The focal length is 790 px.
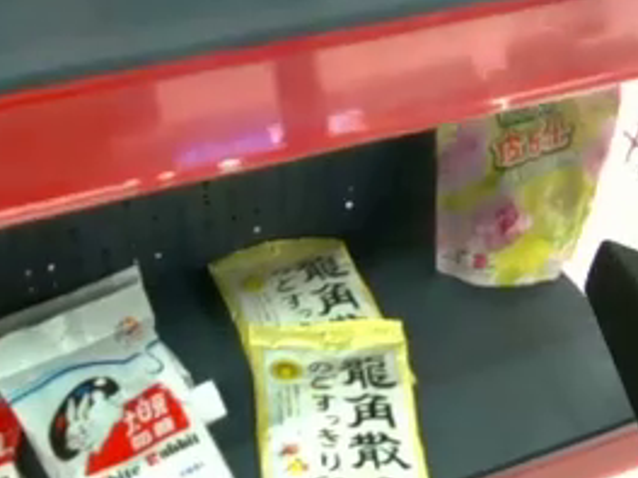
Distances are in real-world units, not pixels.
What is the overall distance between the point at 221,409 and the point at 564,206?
0.364 meters

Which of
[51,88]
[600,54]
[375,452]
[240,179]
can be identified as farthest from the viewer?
[240,179]

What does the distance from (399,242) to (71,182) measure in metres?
0.574

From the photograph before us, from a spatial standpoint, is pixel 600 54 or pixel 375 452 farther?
pixel 375 452

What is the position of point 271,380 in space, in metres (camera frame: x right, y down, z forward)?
(-0.040, 0.116, 0.643)

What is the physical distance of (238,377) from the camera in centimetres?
66.3

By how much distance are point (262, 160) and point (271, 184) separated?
451mm

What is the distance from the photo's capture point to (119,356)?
0.614 meters

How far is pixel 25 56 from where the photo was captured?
9.88 inches

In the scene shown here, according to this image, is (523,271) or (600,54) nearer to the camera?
(600,54)

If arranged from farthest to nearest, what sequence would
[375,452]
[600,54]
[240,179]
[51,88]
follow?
[240,179], [375,452], [600,54], [51,88]

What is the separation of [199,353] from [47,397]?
14.4cm

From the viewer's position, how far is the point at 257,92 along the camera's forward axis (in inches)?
10.70

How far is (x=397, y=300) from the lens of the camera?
750 mm

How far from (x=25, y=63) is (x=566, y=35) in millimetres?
197

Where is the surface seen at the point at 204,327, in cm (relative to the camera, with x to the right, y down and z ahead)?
(-10.4, 8.0, 70.2)

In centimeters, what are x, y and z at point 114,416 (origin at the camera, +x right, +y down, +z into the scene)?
(-15.5, 13.5, 57.9)

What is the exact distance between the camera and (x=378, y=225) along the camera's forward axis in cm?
82.0

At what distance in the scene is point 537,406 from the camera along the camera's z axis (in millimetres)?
678

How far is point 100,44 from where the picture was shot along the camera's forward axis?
0.256 m

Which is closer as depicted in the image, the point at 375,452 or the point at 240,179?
the point at 375,452

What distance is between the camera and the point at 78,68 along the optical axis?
0.249 meters

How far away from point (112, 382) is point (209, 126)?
1.250 feet
